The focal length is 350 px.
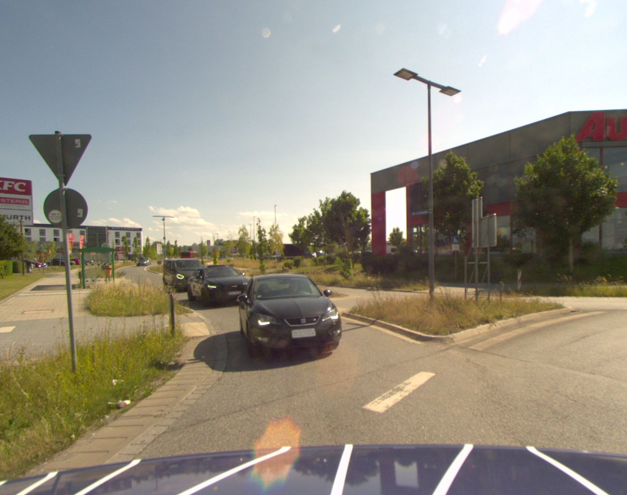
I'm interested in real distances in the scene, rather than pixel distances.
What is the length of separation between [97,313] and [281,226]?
135 ft

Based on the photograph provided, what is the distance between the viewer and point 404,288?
20.1 metres

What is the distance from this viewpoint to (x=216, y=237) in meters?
54.5

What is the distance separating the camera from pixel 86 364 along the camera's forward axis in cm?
534

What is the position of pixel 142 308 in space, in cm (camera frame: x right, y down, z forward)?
(-564, 210, 1250)

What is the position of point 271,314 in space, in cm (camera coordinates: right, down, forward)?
(-68, 116, 610)

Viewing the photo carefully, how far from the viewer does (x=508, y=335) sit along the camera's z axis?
23.9 feet

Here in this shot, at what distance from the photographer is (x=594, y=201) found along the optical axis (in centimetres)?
1882

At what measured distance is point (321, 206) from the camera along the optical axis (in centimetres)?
4144

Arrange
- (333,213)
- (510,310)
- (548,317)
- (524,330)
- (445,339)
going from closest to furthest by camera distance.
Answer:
1. (445,339)
2. (524,330)
3. (548,317)
4. (510,310)
5. (333,213)

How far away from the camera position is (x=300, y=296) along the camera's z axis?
7.97 m

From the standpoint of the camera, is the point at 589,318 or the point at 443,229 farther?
the point at 443,229

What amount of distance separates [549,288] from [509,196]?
50.7 feet

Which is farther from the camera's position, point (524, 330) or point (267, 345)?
point (524, 330)

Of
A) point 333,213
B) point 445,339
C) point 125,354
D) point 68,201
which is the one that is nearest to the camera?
point 68,201

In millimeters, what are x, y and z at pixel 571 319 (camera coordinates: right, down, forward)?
(7084, 1980, 8901)

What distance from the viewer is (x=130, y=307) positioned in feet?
44.1

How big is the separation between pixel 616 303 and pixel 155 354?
48.4 feet

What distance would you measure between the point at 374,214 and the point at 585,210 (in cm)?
2794

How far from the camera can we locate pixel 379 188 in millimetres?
43728

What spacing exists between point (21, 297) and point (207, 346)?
16.2 m

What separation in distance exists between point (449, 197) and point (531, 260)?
8.38 metres

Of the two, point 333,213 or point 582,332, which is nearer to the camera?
point 582,332
